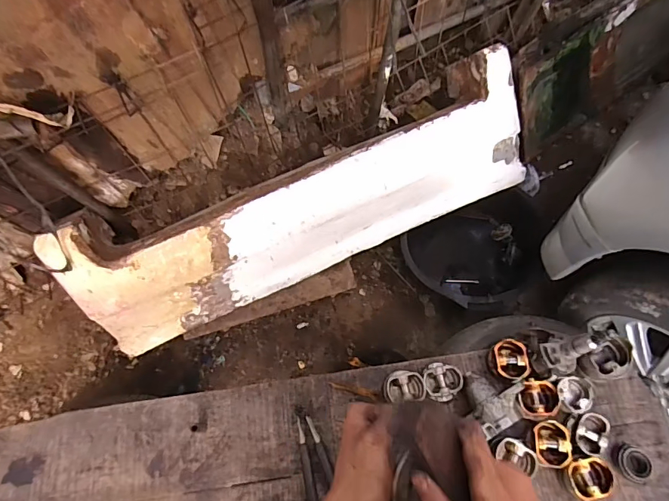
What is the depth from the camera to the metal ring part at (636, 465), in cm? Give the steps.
Edge pixels: (634, 446), (634, 482)
Real size across the view ≈ 6.4 cm
Apparent size = 482 - 446 = 36 px
Focal length ≈ 420 px
Depth = focal length × real size / apparent size = 420 × 6.4 / 36 = 74.7 cm
